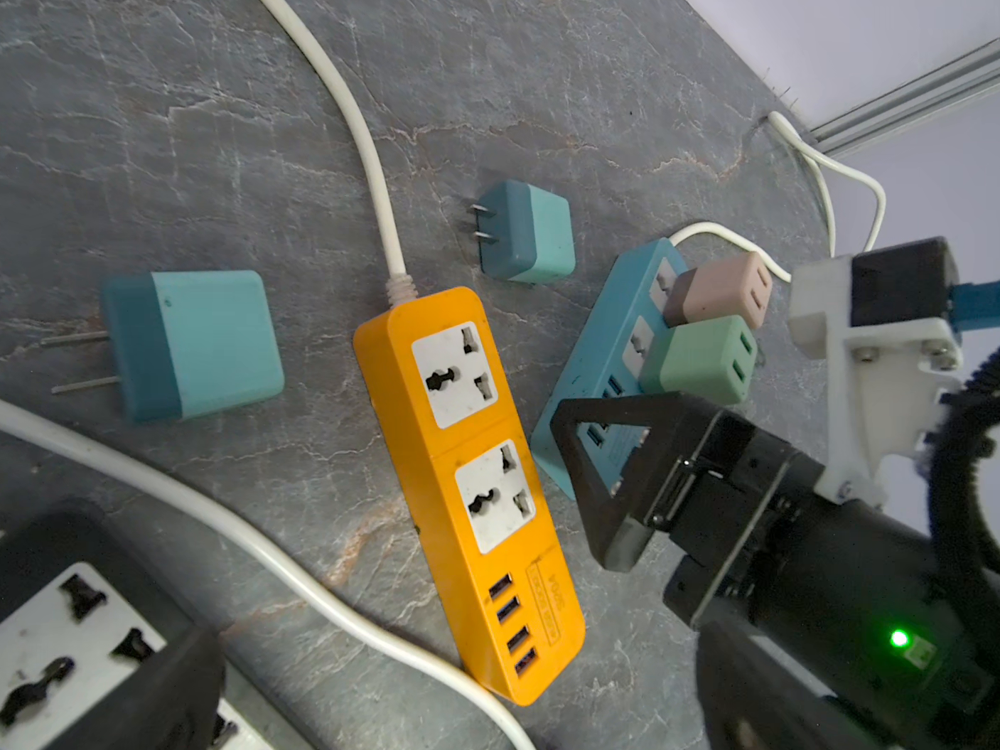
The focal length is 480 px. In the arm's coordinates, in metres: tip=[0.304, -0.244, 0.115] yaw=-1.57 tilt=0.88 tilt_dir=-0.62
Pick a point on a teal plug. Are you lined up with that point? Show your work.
Teal plug: pixel (191, 329)
Where the gripper would land if lowered straight down: (285, 584)
Offset right in the picture ≈ -0.041 m
Offset up in the picture ≈ 0.075 m
Picture right, in the arm's axes = (cos(yaw), sin(yaw)) = (cos(-1.57), sin(-1.57)) = (0.001, -1.000)
Picture up, in the arm's axes = (-sin(yaw), cos(yaw)) = (1.000, 0.001)
Move = offset right · picture right + offset up · picture up = -0.041 · (0.001, -1.000) + 0.075 · (1.000, 0.001) = (0.075, 0.041) m
New position = tip + move = (0.304, -0.244) + (0.075, 0.041) = (0.379, -0.203) m
Length of the move = √(0.075² + 0.041²) = 0.085 m
Lined up (within 0.02 m)? 0.085 ≥ 0.02, so no
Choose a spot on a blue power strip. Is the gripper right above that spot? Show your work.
Blue power strip: pixel (622, 326)
Where the gripper would land if lowered straight down: (285, 584)
Offset right in the picture ≈ 0.166 m
Offset up in the picture ≈ 0.112 m
Picture right, in the arm's axes = (cos(yaw), sin(yaw)) = (cos(-1.57), sin(-1.57)) = (0.001, -1.000)
Picture up, in the arm's axes = (-sin(yaw), cos(yaw)) = (1.000, 0.001)
Move = offset right · picture right + offset up · picture up = 0.166 · (0.001, -1.000) + 0.112 · (1.000, 0.001) = (0.112, -0.166) m
New position = tip + move = (0.304, -0.244) + (0.112, -0.166) = (0.416, -0.410) m
Length of the move = √(0.112² + (-0.166)²) = 0.200 m
Lined up (within 0.02 m)? 0.200 ≥ 0.02, so no
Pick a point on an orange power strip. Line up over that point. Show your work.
Orange power strip: pixel (423, 350)
Where the gripper would land if lowered straight down: (285, 584)
Offset right in the picture ≈ 0.039 m
Offset up in the picture ≈ 0.080 m
Picture right, in the arm's axes = (cos(yaw), sin(yaw)) = (cos(-1.57), sin(-1.57)) = (0.001, -1.000)
Picture up, in the arm's axes = (-sin(yaw), cos(yaw)) = (1.000, 0.001)
Move = offset right · picture right + offset up · picture up = 0.039 · (0.001, -1.000) + 0.080 · (1.000, 0.001) = (0.080, -0.039) m
New position = tip + move = (0.304, -0.244) + (0.080, -0.039) = (0.384, -0.283) m
Length of the move = √(0.080² + (-0.039)²) = 0.089 m
Lined up before the move (within 0.02 m)? 0.089 ≥ 0.02, so no
